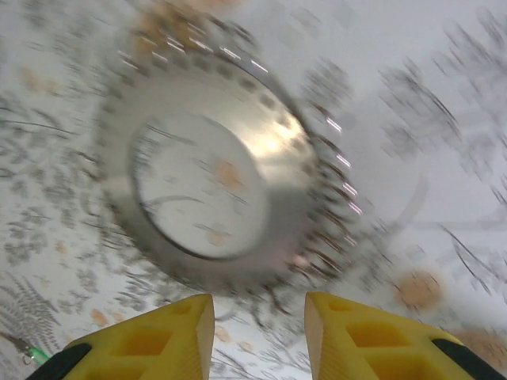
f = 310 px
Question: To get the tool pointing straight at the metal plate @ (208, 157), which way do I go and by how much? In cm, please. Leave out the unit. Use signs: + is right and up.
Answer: -2.5, 1.9

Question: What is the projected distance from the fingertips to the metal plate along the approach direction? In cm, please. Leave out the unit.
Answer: 8.1

